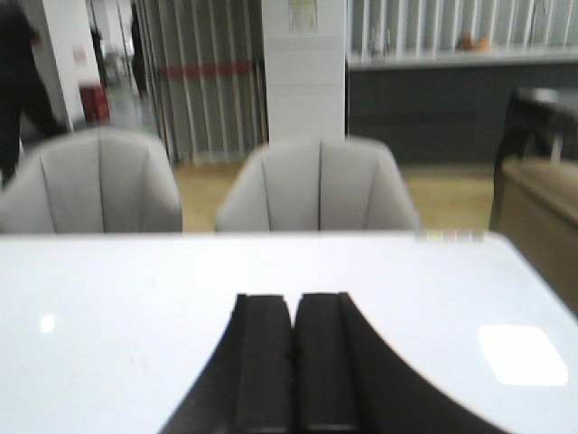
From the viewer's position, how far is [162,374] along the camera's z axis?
0.592m

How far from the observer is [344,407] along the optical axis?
0.268ft

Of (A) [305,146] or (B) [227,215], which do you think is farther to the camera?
(A) [305,146]

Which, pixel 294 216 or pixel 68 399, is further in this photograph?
pixel 294 216

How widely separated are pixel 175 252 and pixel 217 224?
16.3 centimetres

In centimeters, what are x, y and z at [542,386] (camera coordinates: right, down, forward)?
(31.3, 22.0, 54.8)

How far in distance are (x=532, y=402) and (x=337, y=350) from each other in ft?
1.798

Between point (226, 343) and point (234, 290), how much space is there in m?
0.686

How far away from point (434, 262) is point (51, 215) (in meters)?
1.014

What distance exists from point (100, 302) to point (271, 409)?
2.473 ft

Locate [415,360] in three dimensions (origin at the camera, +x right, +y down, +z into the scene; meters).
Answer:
(0.173, 0.205, 0.598)

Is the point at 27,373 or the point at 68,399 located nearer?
the point at 68,399

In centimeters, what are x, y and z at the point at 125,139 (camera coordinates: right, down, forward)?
(-45.5, -19.0, 126.9)

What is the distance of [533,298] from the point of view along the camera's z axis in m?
0.715

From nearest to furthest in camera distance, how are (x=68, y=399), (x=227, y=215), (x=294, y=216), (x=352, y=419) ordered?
(x=352, y=419)
(x=68, y=399)
(x=227, y=215)
(x=294, y=216)

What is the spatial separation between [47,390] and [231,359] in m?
0.604

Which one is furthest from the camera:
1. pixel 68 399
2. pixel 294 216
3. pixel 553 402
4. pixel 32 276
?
pixel 294 216

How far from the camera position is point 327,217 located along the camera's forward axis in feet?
3.672

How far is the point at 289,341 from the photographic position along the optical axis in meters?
0.098

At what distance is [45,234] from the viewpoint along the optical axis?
1224 millimetres

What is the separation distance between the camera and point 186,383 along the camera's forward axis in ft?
1.887

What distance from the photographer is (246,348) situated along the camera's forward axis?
0.092 m

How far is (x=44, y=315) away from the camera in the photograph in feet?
2.384
